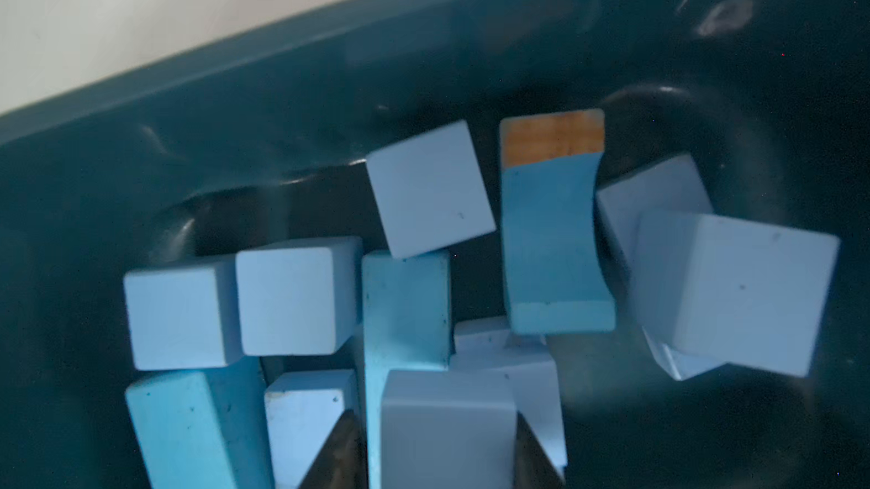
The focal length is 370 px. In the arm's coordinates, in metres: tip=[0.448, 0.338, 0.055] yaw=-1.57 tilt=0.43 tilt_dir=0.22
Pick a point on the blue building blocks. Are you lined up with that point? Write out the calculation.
Blue building blocks: at (299, 294)
Spot straight below the gripper: (437, 434)
Offset right in the image ≈ -0.043 m
Offset up in the image ≈ 0.029 m
Image right, in the arm's axes = (cos(yaw), sin(yaw)) = (cos(-1.57), sin(-1.57)) = (0.001, -1.000)
Image up, in the arm's axes = (-sin(yaw), cos(yaw)) = (1.000, 0.001)
Move = offset right × image right + offset up × image up = -0.043 × (0.001, -1.000) + 0.029 × (1.000, 0.001) = (0.029, 0.043) m
Goal = tip + move = (0.448, 0.338) + (0.029, 0.043) = (0.477, 0.381) m
Length of the move = √(0.029² + 0.043²) = 0.052 m
Lined up (within 0.02 m)? 0.052 ≥ 0.02, so no
